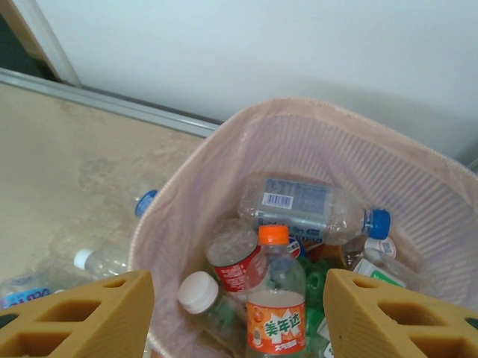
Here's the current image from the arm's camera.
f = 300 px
> From the camera's view, to reach the orange-capped bottle at pixel (276, 297), which way must the pale pink bin at pixel (449, 209) travel horizontally?
left
> Can you tell me whether moving the gripper 20cm forward would bring its fingertips beyond the orange-capped bottle at pixel (276, 297)? Reply YES or NO.
YES
> Moving 30cm along the pointing direction, do the gripper's fingertips undershoot the pale pink bin at pixel (449, 209)? Reply YES or NO.
NO
> The pale pink bin at pixel (449, 209) stays where it is. Does the orange-capped bottle at pixel (276, 297) need to move up or down in the image to get there?
up
